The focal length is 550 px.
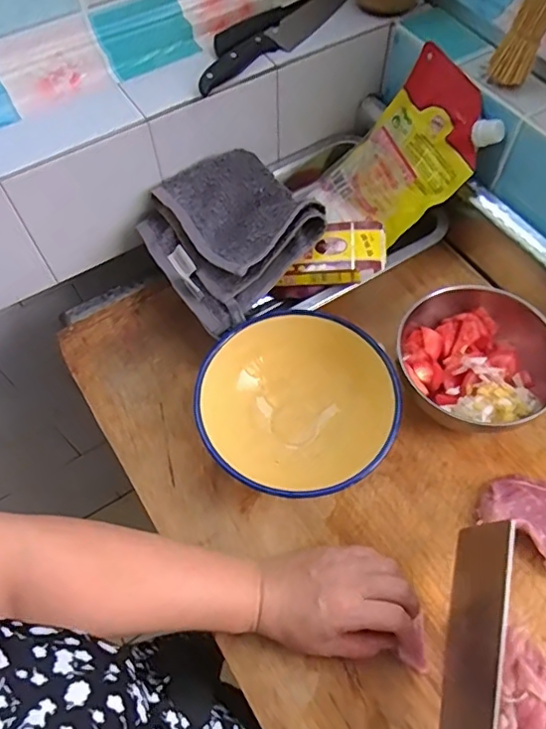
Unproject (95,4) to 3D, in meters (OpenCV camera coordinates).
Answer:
(-0.170, -0.345, 0.531)

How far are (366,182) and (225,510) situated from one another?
1.271 ft

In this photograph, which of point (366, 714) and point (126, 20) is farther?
point (126, 20)

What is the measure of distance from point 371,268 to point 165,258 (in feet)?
0.693

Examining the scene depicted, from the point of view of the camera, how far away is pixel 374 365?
53.0 centimetres

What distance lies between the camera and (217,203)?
0.576 metres

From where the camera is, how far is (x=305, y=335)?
53.1 centimetres

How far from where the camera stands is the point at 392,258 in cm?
59.4

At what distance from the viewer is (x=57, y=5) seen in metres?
0.515

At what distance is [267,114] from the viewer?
603 millimetres

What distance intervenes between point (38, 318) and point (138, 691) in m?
0.608

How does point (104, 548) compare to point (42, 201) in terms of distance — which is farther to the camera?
point (42, 201)

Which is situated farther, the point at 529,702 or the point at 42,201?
the point at 42,201

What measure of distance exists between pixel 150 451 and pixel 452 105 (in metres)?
0.467

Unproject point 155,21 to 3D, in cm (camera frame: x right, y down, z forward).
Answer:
(-11.9, -34.7, 56.0)

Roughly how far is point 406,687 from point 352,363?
0.276 metres

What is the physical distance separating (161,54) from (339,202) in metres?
0.242

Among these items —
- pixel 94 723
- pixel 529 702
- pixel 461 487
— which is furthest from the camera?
pixel 461 487

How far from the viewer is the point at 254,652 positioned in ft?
1.475

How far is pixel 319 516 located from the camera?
504 millimetres

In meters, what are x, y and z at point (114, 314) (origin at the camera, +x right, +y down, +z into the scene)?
(-0.176, -0.056, 0.617)

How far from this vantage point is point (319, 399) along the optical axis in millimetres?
530

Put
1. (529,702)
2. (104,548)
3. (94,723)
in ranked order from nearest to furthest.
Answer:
(94,723)
(104,548)
(529,702)
